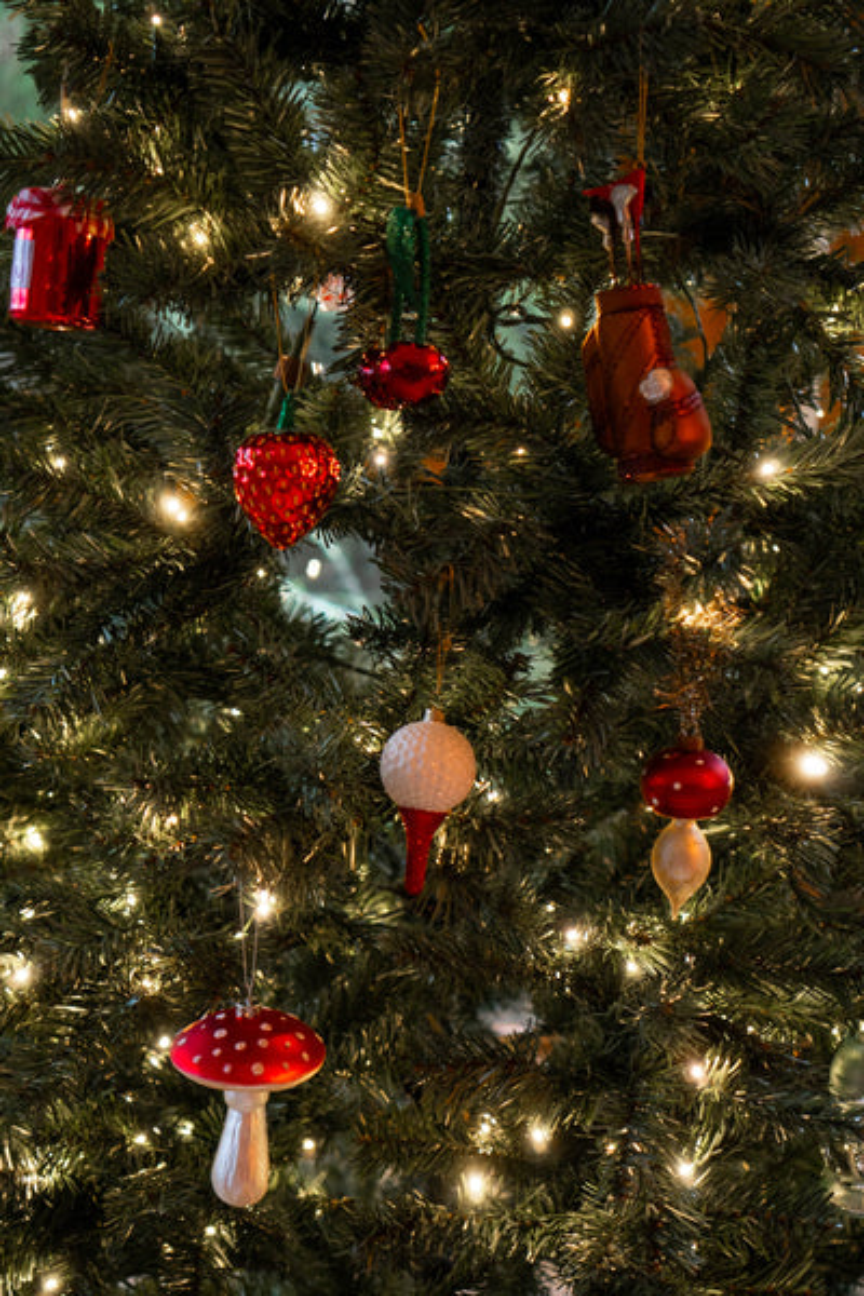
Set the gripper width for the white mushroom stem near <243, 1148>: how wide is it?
2.6 cm
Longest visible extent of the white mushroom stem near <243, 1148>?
5.7 cm
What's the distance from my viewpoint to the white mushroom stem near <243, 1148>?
82.5 cm
